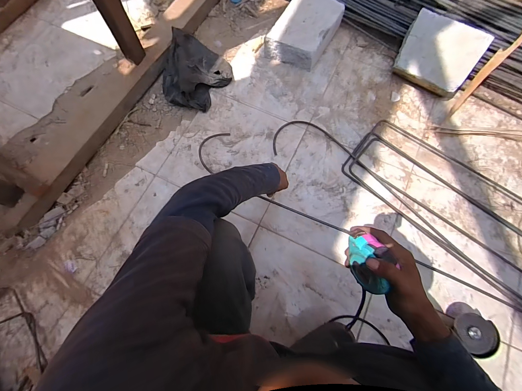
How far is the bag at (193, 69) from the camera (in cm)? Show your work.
Edge pixels: (193, 35), (175, 105)
Actual size ≈ 27.4 cm
Size in the image = √((193 − 175)² + (105 − 35)²) = 72 px
Focal length ≈ 250 px
Distance from the camera = focal length × actual size / size in the image = 250 × 27.4 / 72 = 95.1 cm
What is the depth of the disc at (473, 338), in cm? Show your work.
Edge pixels: (455, 333), (499, 333)
Actual size ≈ 11.0 cm
Size in the image = 499 − 455 = 44 px
Distance from the camera = focal length × actual size / size in the image = 250 × 11.0 / 44 = 62.5 cm
